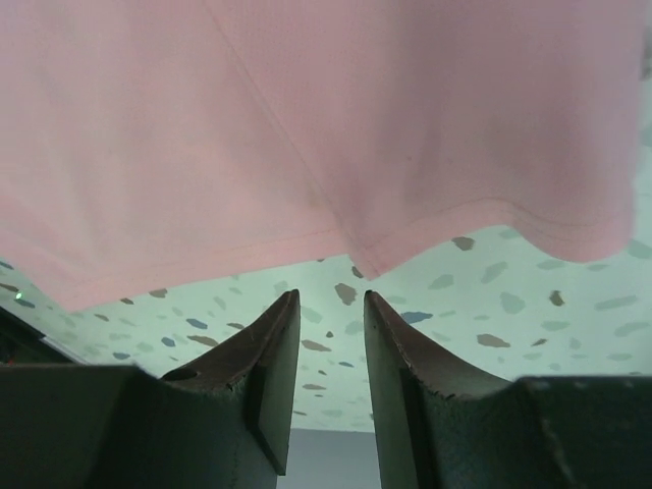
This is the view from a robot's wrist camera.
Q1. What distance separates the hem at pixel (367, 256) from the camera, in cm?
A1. The depth is 20.7 centimeters.

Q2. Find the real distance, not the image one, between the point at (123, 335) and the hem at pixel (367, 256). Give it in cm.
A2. Close to 23.6 centimeters.

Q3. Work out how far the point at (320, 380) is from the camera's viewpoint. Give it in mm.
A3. 334 millimeters or so.

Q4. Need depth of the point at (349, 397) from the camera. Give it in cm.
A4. Estimated at 35.1 centimeters.

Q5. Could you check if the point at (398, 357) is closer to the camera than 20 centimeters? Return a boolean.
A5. True

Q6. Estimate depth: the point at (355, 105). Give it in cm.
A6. 14.6 centimeters or so.

